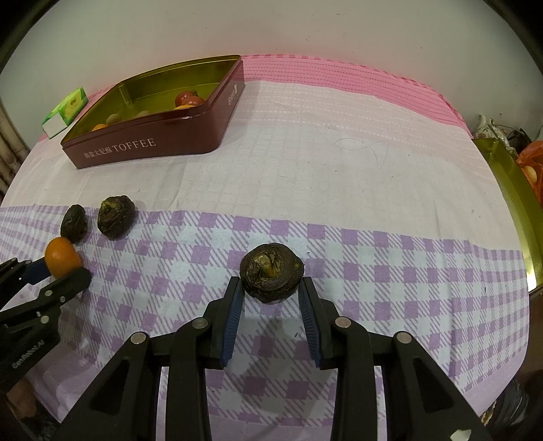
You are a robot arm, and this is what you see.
closest to cam between the surface at (257, 196) and the surface at (192, 100)? Answer in a sentence.
It looks like the surface at (257, 196) is nearer.

From where this photo was taken, how far away is the surface at (195, 69), in millimetres? No need to be exact. Answer in a sentence.
It's roughly 238 mm from the lens.

How far does the surface at (348, 73) lie from the point of view of this shot, in millimetres? No need to be exact. Answer in a sentence.
Its depth is about 295 mm.

Work out which of the surface at (236, 102) and the surface at (140, 311) is closer to the camera. Answer in a sentence.
I'd say the surface at (140, 311).

How far from the surface at (140, 311) is the surface at (283, 205), in millimetres? No need to be exact. Answer in a sentence.
It's about 132 mm.

What's the 3D distance the surface at (236, 102) to the surface at (257, 196), in millimetres? No need to be exact. Tell me briefly.
Looks like 150 mm.

How far away from the viewer does the surface at (283, 205) sit, in millimetres? No need to be exact. Answer in a sentence.
The depth is 157 mm.

